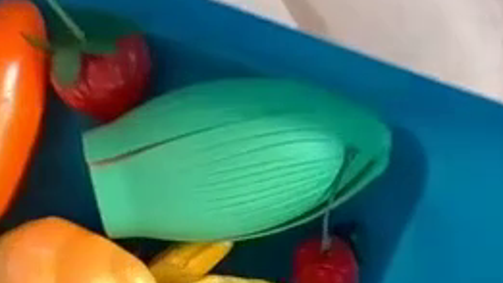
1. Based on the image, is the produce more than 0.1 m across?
No.
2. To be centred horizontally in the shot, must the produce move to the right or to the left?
Right.
